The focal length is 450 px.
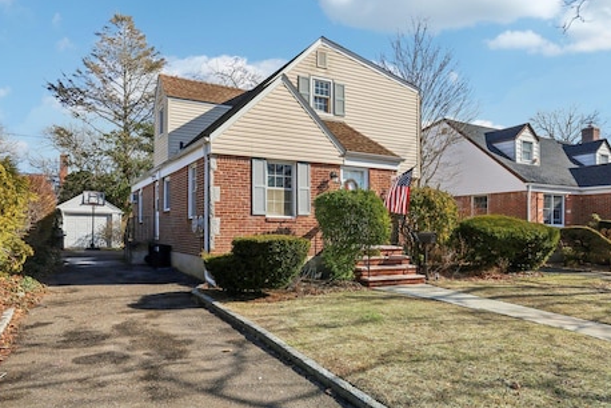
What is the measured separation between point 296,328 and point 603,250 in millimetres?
14924

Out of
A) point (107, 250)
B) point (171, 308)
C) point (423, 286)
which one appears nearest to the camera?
point (171, 308)

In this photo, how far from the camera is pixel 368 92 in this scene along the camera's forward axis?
17.8m

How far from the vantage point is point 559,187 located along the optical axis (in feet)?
81.9

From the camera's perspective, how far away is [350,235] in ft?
35.5

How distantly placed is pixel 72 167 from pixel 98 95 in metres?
5.52

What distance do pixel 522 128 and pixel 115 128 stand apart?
1000 inches

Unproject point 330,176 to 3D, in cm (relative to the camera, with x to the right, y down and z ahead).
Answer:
(70, -79, 1301)

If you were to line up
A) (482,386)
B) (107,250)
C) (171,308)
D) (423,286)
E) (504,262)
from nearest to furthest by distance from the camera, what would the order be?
(482,386) → (171,308) → (423,286) → (504,262) → (107,250)

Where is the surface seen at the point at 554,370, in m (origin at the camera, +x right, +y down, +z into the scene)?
(2.69, 1.79, 5.05)

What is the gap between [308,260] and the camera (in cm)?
1214

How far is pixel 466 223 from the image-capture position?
45.2 ft

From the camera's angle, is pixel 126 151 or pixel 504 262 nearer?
pixel 504 262

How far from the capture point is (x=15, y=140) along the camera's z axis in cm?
1761

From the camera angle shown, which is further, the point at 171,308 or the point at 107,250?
the point at 107,250

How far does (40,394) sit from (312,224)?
8.78 meters

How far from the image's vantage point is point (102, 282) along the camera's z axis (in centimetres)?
1205

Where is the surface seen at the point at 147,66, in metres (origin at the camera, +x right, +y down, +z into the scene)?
(-10.86, -9.48, 30.36)

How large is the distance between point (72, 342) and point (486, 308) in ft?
22.9

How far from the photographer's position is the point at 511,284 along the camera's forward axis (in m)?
11.7

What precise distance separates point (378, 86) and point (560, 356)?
46.6 ft

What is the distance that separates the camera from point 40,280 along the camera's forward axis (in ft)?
38.4

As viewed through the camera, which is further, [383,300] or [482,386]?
[383,300]
